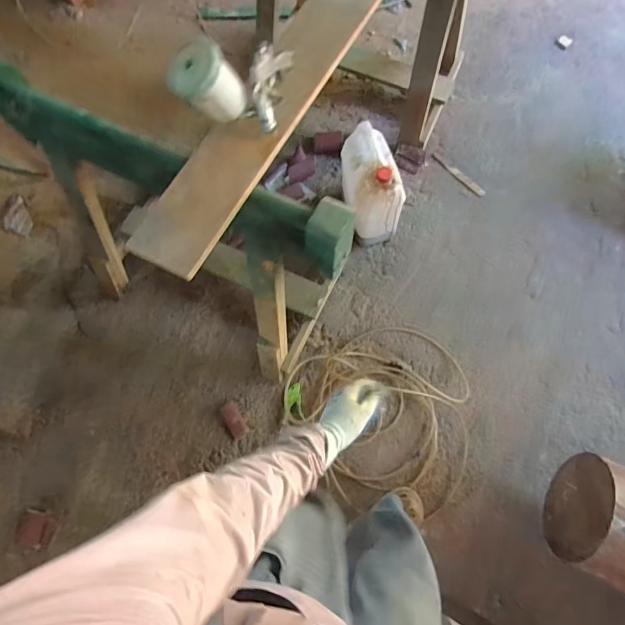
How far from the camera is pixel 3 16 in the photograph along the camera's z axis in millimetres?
1560

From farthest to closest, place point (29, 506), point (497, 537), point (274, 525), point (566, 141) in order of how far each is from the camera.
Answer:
point (566, 141)
point (29, 506)
point (497, 537)
point (274, 525)

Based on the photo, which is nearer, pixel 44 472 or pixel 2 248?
pixel 44 472

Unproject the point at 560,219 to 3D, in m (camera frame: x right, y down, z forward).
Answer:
(0.888, -0.331, 1.410)

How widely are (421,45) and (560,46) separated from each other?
2.501 ft

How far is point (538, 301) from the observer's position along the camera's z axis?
1.324 m

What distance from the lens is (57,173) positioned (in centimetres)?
101.5

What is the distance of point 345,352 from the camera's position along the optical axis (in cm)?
130.7

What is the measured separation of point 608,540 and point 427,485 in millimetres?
463

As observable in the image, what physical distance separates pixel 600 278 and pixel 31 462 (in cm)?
200.8

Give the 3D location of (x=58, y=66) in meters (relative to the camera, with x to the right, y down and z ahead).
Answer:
(-1.027, -0.996, 1.593)

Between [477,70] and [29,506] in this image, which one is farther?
[477,70]

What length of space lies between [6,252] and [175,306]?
2.256ft

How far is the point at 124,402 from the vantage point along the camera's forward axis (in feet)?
4.286

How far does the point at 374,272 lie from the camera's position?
54.57 inches

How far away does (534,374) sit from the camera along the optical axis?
1.272m

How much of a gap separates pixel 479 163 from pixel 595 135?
17.60 inches

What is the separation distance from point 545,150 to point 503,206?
0.897ft

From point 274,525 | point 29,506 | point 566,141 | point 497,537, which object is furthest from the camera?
point 566,141

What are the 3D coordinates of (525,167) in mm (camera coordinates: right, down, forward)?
(769, -524, 1424)

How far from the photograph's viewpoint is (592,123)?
1463 millimetres

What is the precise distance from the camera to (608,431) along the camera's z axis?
3.991 feet
